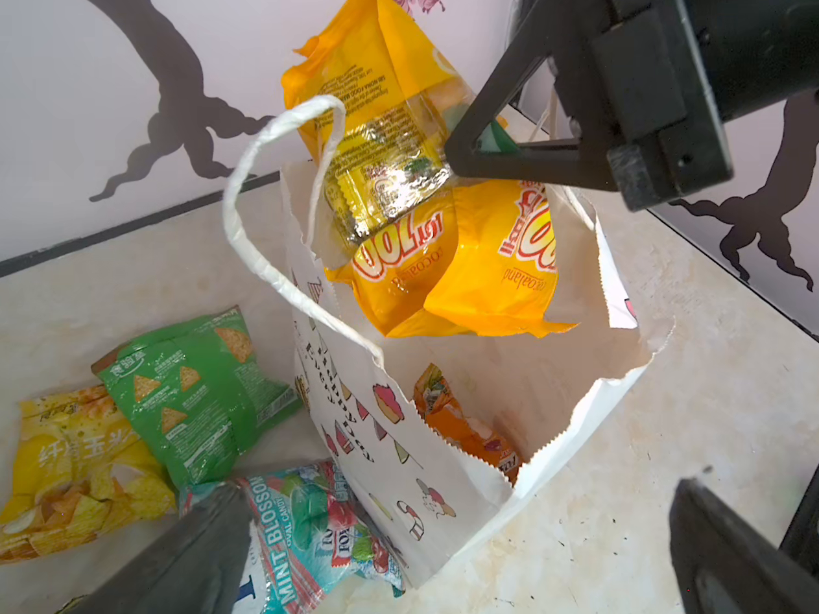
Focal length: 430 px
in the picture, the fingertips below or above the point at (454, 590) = above
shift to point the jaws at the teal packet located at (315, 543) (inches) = left by 3.9, down by 9.1
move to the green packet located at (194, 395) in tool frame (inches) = left by 8.8, down by 7.1, forward by 9.2
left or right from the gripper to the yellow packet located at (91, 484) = left
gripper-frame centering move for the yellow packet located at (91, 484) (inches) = left by 11.4, down by 8.6
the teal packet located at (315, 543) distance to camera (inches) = 12.7
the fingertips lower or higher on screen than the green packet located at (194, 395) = lower
